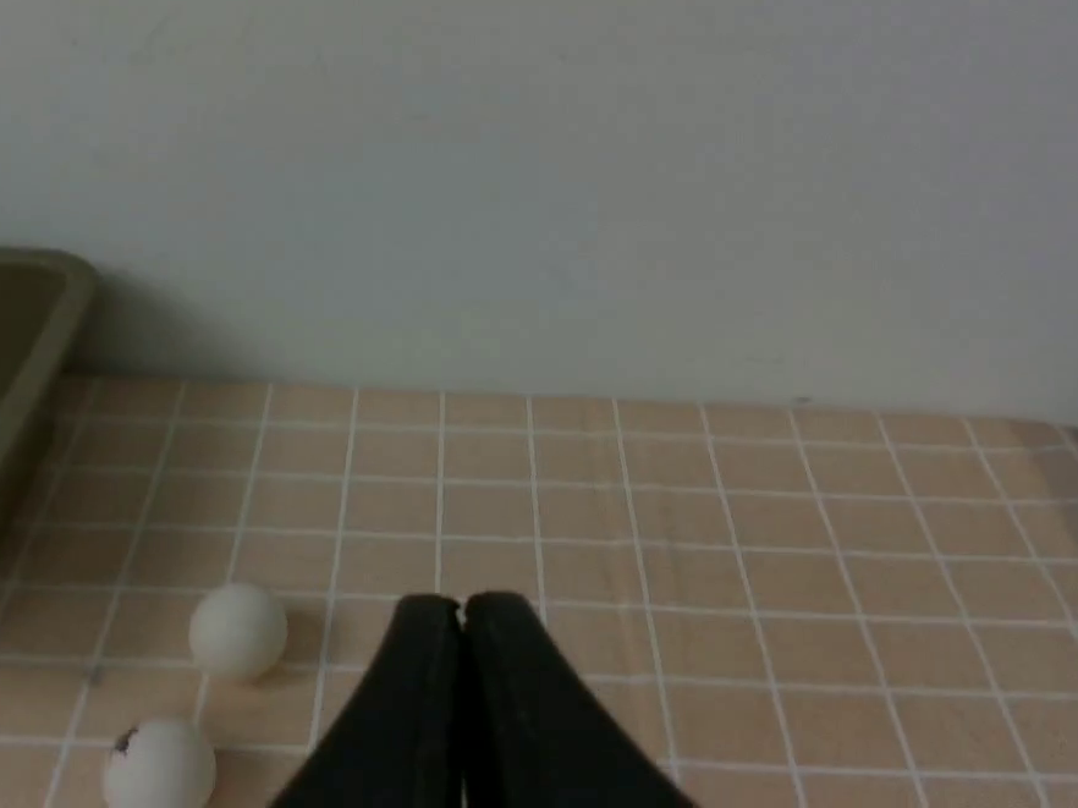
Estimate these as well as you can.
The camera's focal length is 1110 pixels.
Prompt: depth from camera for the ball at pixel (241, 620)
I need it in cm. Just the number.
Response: 44.5

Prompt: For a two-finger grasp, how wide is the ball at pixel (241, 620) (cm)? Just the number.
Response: 3.9

